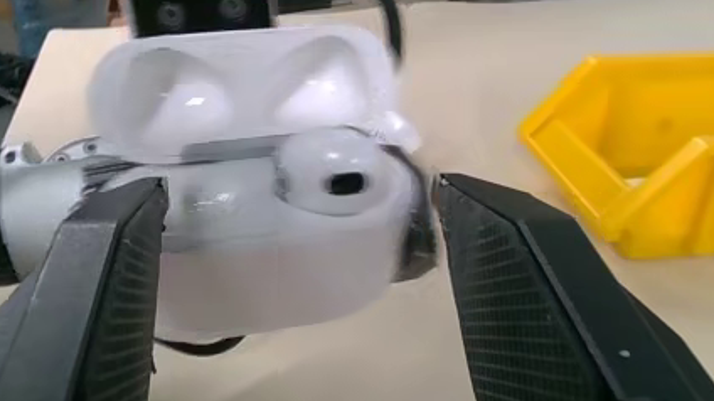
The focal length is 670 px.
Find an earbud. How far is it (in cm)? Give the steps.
Position in the image: (332, 169)
Edge pixels: (277, 171), (388, 171)
Apparent span = 388 - 277 = 111 px
Real span ~ 2.3 cm
Distance from the camera = focal length * real span / apparent span = 670 * 2.3 / 111 = 13.9 cm
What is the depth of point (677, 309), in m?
0.305
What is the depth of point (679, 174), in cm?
30.4
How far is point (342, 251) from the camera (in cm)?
13.1
